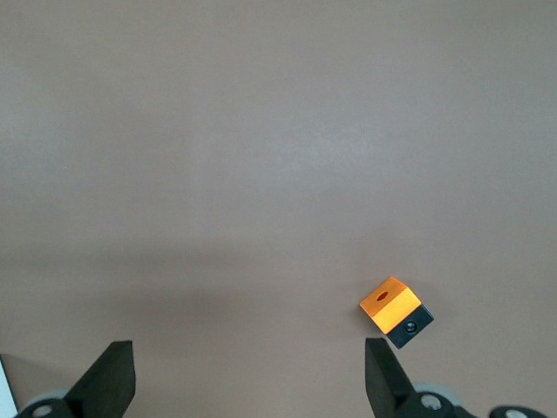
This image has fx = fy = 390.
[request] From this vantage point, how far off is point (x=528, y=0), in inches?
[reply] Close to 25.0 inches.
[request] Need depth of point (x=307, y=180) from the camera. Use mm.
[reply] Looks like 636 millimeters.
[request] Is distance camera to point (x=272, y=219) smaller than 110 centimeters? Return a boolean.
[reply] True
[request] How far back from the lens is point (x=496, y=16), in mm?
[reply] Estimated at 634 millimeters.
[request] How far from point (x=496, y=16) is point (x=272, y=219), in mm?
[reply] roughly 493 millimeters
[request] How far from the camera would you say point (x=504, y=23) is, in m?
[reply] It's 0.635 meters away.
